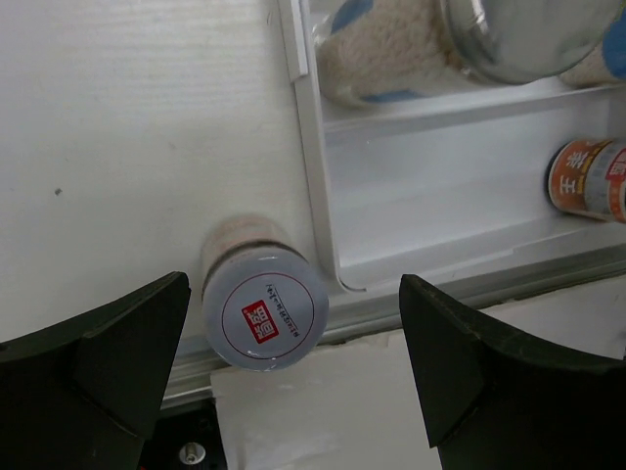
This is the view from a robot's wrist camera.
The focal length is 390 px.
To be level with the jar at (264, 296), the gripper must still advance 10 mm.
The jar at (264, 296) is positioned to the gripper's left.
